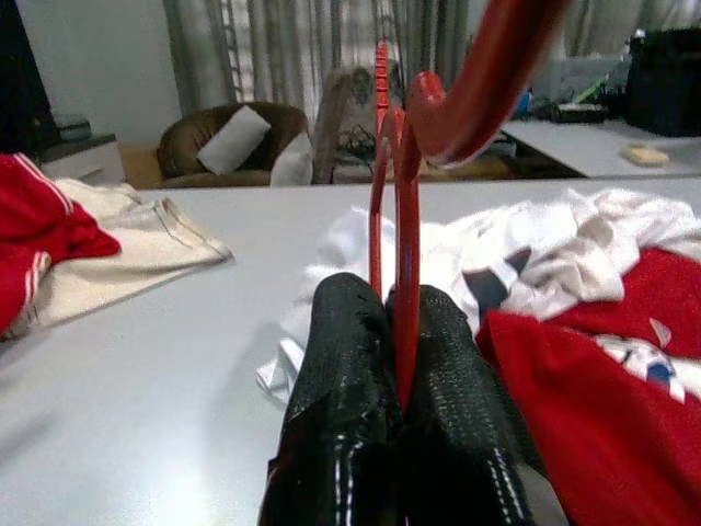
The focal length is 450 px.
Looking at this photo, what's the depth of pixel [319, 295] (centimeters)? 8.7
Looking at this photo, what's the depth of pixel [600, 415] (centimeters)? 19.7
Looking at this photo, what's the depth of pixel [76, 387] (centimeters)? 33.8
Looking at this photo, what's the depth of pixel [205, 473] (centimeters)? 26.2
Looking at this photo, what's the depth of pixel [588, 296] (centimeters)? 32.9
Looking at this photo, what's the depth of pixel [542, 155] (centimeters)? 95.5
